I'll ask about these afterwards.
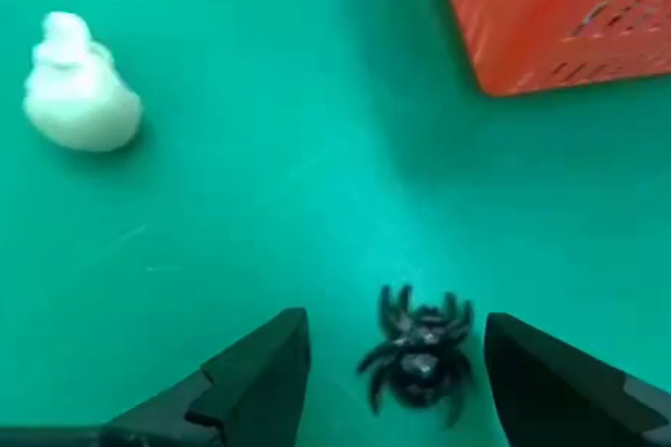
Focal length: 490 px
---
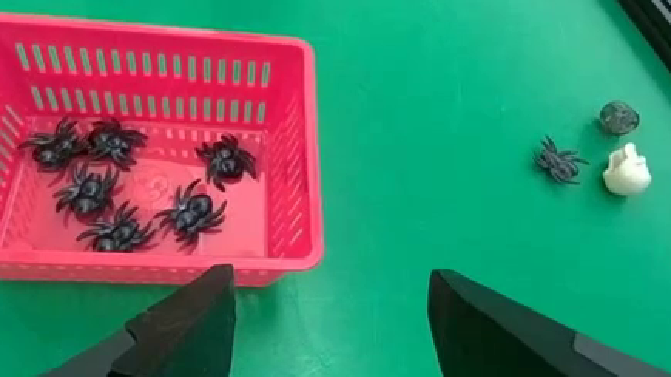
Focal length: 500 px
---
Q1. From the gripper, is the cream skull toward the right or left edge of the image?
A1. right

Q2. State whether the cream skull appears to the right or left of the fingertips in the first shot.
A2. left

